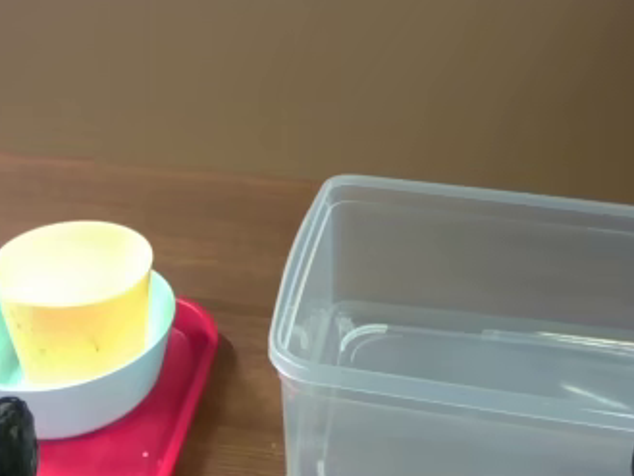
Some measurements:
The cup @ x=68, y=270: how far in front of the fingers, along the direction the hand points? Round it.
Answer:
20 centimeters
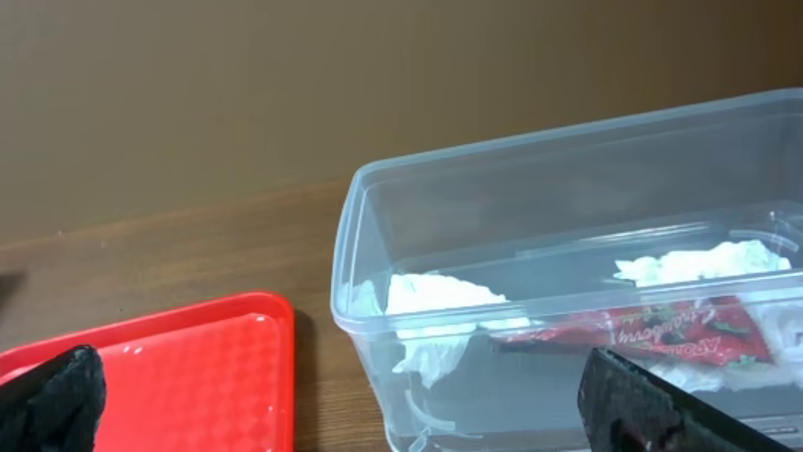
The red snack wrapper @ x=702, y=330: how far in front of the fingers, along the direction the hand points? Round it.
Answer:
13 centimeters
